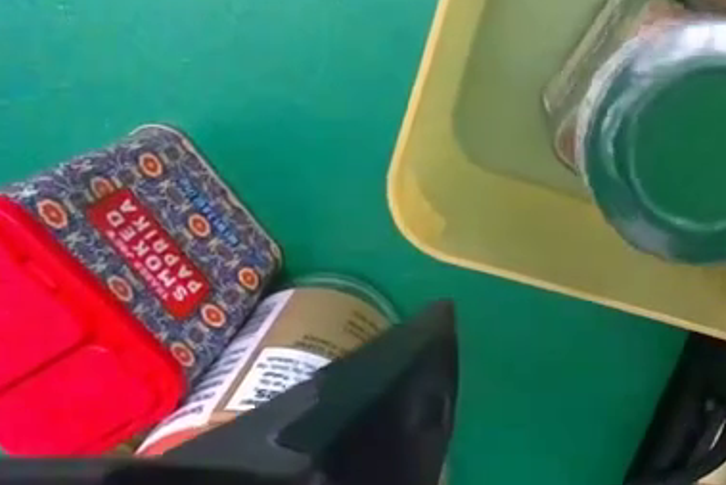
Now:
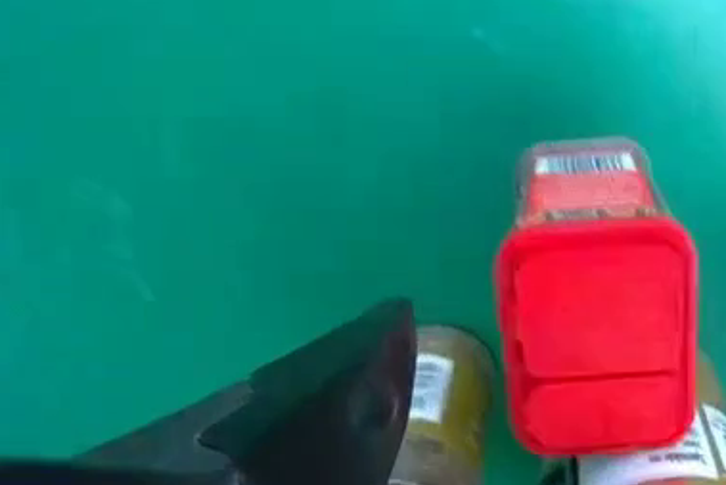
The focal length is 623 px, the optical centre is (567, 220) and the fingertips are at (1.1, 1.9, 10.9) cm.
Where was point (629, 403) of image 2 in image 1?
[67, 391]
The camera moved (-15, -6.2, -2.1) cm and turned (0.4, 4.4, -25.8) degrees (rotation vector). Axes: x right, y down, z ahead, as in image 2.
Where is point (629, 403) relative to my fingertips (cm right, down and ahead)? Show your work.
Same point in image 1: (67, 391)
Lens distortion: small
With the camera's turn undone = (67, 391) rotated by (-0.4, -4.4, 25.8) degrees = (-45, 145)
Parallax in x = -45 - 629 = -674 px
Pixels from centre = -45 - 567 = -612 px
Depth = (focal length * move right - pixels from centre * move ahead) / parallax = (623 * (-15) - (-612) * (-2.1)) / (-674) = (-9345 - 1285.2) / (-674) = -10630.2 / (-674) = 15.8 cm
Right of the camera = (x - centre x) * depth / focal length = (629 - 567) * 15.8 / 623 = 1.6 cm
Down from the camera = (y - centre y) * depth / focal length = (403 - 220) * 15.8 / 623 = 4.6 cm
Offset = (right, down, depth) - fingertips = (1.6, 4.6, 15.8) - (1.1, 1.9, 10.9) = (0.5, 2.7, 4.9) cm
Would closing now pinch that exact spot? no
